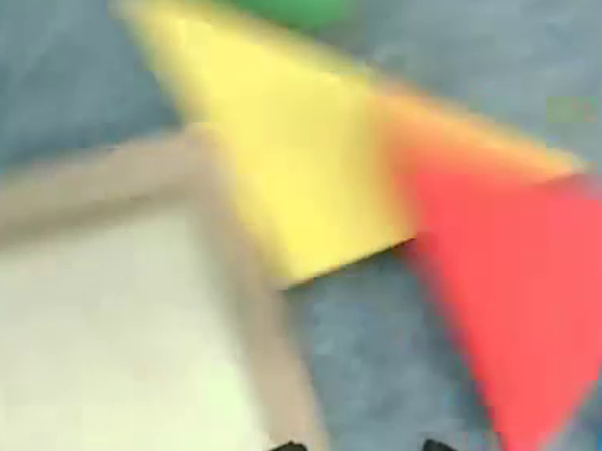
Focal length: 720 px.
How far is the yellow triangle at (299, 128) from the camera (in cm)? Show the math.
True size ≈ 5.7 cm
Endpoints: (226, 6), (374, 252)
Apparent size = √((374 - 226)² + (252 - 6)²) = 287 px
Depth = focal length × true size / apparent size = 720 × 5.7 / 287 = 14.3 cm
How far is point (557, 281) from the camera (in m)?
0.152
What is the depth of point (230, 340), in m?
0.172
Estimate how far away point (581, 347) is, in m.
0.156
